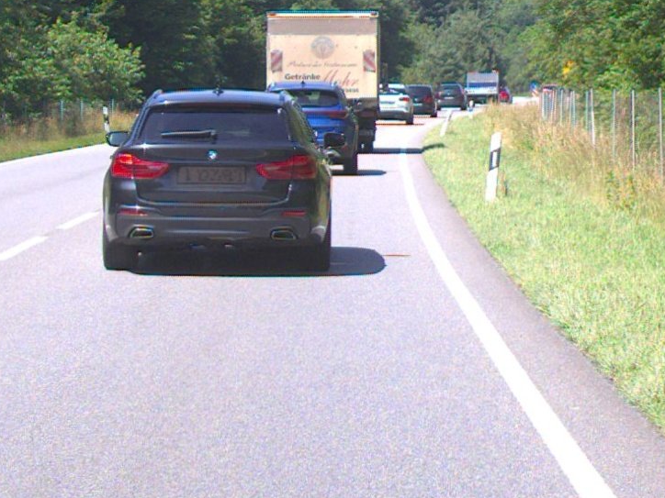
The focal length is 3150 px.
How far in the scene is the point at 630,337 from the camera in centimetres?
1814

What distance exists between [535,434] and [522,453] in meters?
0.62

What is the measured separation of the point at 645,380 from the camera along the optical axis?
16.2 meters

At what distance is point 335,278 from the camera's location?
24669 mm

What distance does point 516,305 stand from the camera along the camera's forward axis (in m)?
21.6

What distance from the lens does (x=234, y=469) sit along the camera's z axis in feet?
41.2

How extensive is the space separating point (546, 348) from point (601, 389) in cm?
249

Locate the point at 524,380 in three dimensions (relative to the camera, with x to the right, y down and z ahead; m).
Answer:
(0.98, 0.67, 16.23)

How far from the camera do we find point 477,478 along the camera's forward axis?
1227 cm

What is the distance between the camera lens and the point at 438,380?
1630 centimetres

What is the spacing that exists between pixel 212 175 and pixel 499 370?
7.91 m

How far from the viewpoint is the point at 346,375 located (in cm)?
1658

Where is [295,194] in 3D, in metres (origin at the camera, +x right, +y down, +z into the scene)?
(-0.29, -0.41, 24.37)

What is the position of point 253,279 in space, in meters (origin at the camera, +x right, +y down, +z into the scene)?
(-0.62, 0.23, 24.59)

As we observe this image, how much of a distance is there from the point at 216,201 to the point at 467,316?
433 cm

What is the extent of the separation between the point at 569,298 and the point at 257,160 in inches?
137

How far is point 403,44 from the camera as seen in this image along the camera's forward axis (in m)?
70.7
